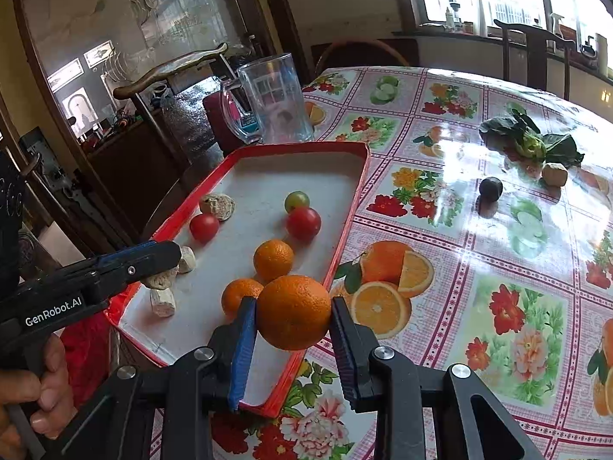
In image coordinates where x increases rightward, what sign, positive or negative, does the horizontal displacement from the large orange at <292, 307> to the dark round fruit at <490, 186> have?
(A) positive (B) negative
A
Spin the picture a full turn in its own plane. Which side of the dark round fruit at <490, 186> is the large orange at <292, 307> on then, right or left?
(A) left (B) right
A
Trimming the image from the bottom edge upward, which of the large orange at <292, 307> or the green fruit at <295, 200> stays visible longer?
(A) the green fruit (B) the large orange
A
